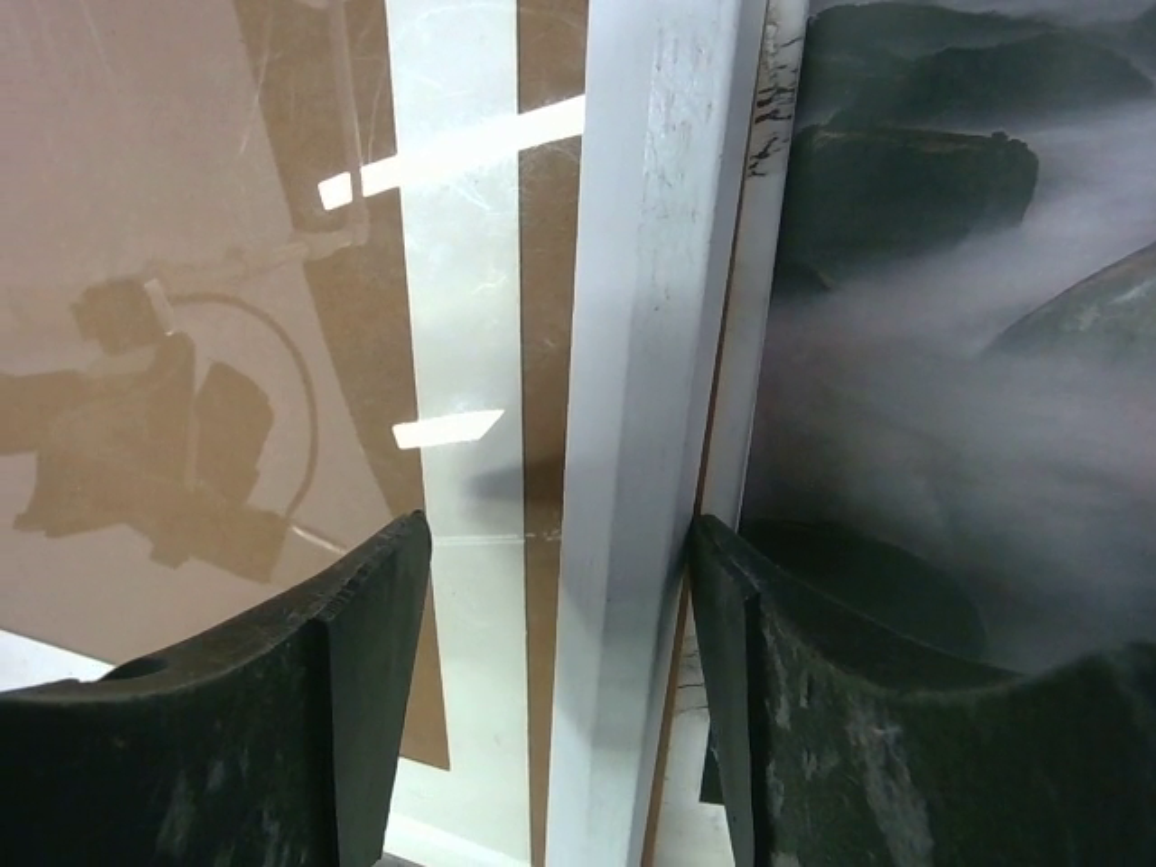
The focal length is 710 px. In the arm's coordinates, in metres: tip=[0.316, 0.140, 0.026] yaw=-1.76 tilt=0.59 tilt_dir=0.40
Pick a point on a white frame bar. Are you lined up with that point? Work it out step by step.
White frame bar: pixel (672, 64)
Going straight down, the gripper lands at: (556, 531)
Gap right in the picture ~ 0.023 m
Gap up in the picture ~ 0.087 m
Picture right, in the arm's axes = (cos(yaw), sin(yaw)) = (cos(-1.76), sin(-1.76)) = (-0.188, -0.982)
Picture up, in the arm's axes = (-sin(yaw), cos(yaw)) = (0.982, -0.188)
Move = gap right * picture right + gap up * picture up = 0.023 * (-0.188, -0.982) + 0.087 * (0.982, -0.188) = (0.081, -0.039) m
Target = tip + move = (0.316, 0.140) + (0.081, -0.039) = (0.397, 0.101) m
Length of the move = sqrt(0.081**2 + (-0.039)**2) = 0.090 m
Lined up (within 0.02 m)? 0.090 >= 0.02, so no
